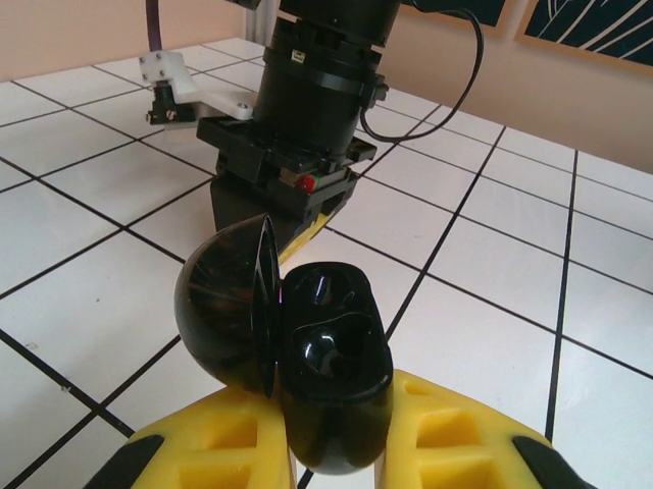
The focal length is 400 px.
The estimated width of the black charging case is 4.6 centimeters.
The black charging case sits 7.7 centimeters from the camera.
